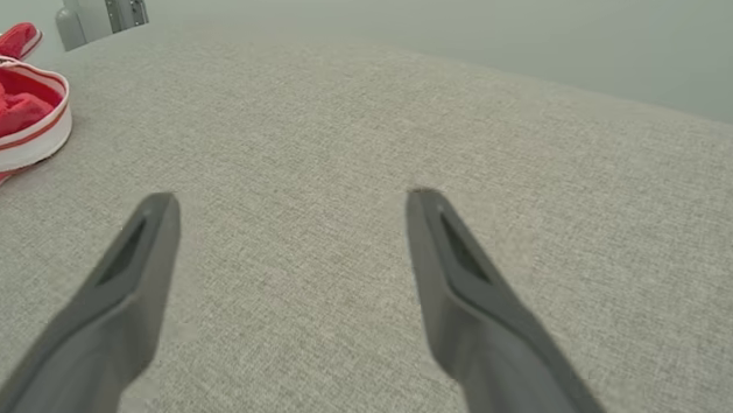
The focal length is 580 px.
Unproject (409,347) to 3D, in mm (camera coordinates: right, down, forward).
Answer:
(15, 53, 227)

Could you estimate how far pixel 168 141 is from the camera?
342mm

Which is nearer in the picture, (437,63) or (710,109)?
(437,63)

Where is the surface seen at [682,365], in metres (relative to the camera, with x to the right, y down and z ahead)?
(0.109, 0.055, 0.225)

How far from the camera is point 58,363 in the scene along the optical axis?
0.227 feet

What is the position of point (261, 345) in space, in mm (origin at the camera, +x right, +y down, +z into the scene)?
(-41, 55, 227)

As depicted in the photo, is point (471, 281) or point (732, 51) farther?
point (732, 51)

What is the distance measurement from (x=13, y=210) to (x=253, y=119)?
0.499 ft

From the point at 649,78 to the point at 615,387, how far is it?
1.799 ft

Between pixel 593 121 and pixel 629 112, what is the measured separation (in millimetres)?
32

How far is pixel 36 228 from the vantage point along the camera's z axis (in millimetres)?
282

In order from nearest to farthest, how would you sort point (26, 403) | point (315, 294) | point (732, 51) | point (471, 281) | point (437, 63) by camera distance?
point (26, 403) < point (471, 281) < point (315, 294) < point (437, 63) < point (732, 51)

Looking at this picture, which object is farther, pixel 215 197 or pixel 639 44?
pixel 639 44

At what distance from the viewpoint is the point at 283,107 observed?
0.375 m

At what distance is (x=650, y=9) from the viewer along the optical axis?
63.5 centimetres

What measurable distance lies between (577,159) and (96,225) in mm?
258

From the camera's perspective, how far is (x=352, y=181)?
309mm

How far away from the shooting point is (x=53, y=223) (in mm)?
284

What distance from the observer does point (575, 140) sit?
34.9 centimetres

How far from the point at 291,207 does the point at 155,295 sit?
8.08 inches

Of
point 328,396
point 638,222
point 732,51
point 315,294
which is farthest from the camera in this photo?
point 732,51

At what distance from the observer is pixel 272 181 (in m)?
0.308
